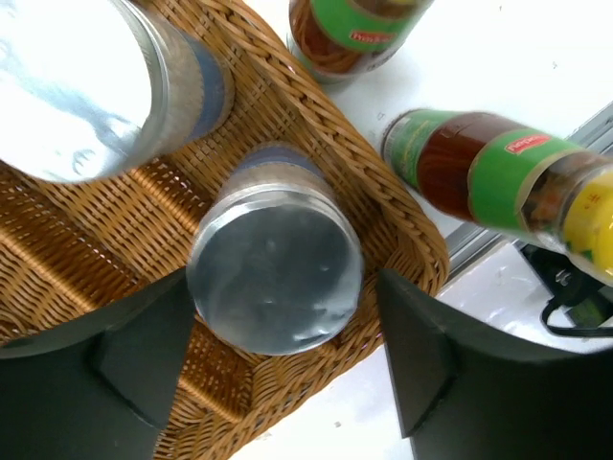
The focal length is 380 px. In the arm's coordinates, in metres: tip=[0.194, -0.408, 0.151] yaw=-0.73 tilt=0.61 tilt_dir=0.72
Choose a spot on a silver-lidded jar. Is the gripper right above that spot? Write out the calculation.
Silver-lidded jar: pixel (275, 278)
Where the gripper would land: (285, 275)
Error right in the image ~ -0.004 m
Error up in the image ~ 0.011 m
Image right, in the arm's axes = (cos(yaw), sin(yaw)) = (cos(-0.73), sin(-0.73)) = (0.745, -0.667)
Image up, in the arm's axes = (-sin(yaw), cos(yaw)) = (0.667, 0.745)
Move = error right * image right + error up * image up = -0.004 * (0.745, -0.667) + 0.011 * (0.667, 0.745) = (0.004, 0.011) m
Goal = tip + move = (0.194, -0.408) + (0.004, 0.011) = (0.198, -0.397) m
Distance to move = sqrt(0.004**2 + 0.011**2) = 0.012 m
Lined up (within 0.02 m)? 0.012 < 0.02, so yes
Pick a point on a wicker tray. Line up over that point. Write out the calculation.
Wicker tray: pixel (383, 205)
Where the gripper would land: (285, 275)
Error right in the image ~ 0.062 m
Error up in the image ~ 0.011 m
Image right, in the arm's axes = (cos(yaw), sin(yaw)) = (cos(-0.73), sin(-0.73)) = (0.745, -0.667)
Image up, in the arm's axes = (-sin(yaw), cos(yaw)) = (0.667, 0.745)
Move = error right * image right + error up * image up = 0.062 * (0.745, -0.667) + 0.011 * (0.667, 0.745) = (0.054, -0.033) m
Goal = tip + move = (0.194, -0.408) + (0.054, -0.033) = (0.248, -0.441) m
Distance to move = sqrt(0.054**2 + (-0.033)**2) = 0.063 m
Lined up before moving (within 0.02 m)? 0.063 >= 0.02, so no
